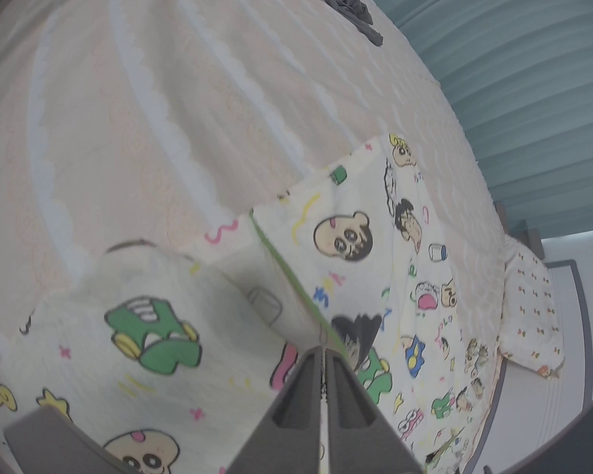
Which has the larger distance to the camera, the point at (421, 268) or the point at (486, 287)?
My answer is the point at (486, 287).
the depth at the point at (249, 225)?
I'd estimate 4 inches.
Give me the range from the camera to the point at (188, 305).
Close to 3 inches.
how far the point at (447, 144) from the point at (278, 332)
22 inches or so.
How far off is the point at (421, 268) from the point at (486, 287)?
About 16 inches.
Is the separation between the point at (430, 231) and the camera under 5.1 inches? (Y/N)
N
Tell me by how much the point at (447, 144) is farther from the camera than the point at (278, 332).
12 inches behind.
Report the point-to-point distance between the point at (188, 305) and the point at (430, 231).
The distance is about 10 inches.
